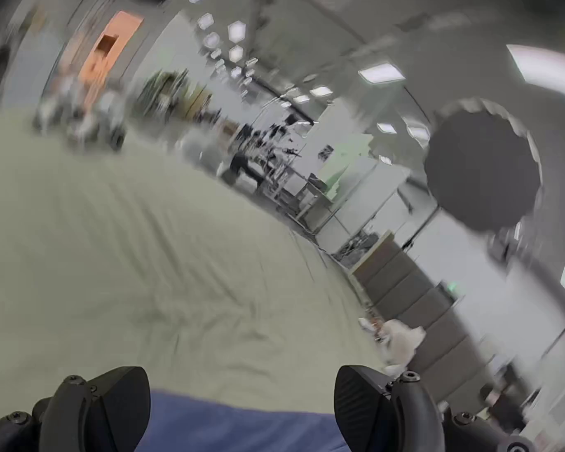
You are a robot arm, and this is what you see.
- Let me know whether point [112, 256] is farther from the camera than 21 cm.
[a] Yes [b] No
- [a]
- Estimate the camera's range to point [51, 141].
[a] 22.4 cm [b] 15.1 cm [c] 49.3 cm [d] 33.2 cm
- [d]
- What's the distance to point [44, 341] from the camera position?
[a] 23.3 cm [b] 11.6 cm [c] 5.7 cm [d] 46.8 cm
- [b]
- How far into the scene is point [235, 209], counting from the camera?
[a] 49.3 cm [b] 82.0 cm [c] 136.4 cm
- [b]
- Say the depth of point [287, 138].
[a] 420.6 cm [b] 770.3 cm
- [a]
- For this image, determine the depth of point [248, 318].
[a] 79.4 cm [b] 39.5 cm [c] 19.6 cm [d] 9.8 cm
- [b]
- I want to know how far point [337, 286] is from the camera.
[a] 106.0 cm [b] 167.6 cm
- [a]
